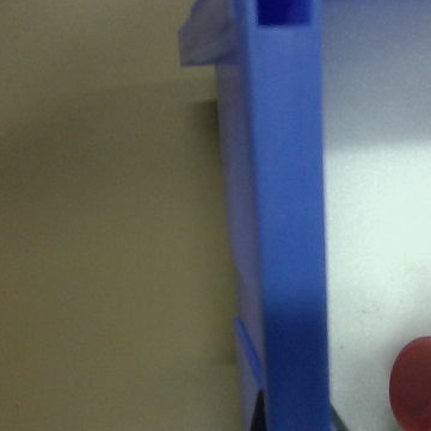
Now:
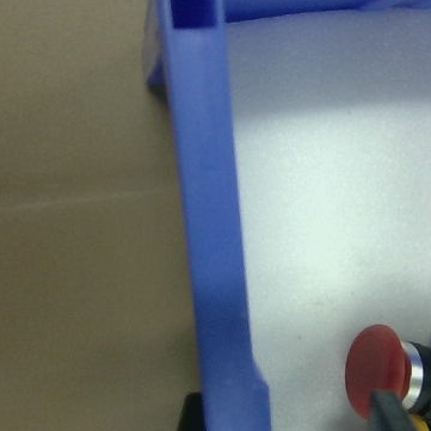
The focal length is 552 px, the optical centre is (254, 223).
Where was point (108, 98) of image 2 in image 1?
out of view
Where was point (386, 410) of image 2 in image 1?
on the gripper
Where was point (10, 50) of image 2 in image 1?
out of view
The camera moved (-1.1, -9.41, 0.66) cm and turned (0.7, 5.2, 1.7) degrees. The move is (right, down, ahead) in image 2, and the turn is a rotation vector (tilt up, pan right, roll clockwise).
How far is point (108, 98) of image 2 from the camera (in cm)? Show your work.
Same point in image 1: out of view, so can't triangulate
Depth by eye ≈ 23.2 cm
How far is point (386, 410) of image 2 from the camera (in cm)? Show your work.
Same point in image 1: it moves with the camera, so can't triangulate
Depth by eye ≈ 14.4 cm
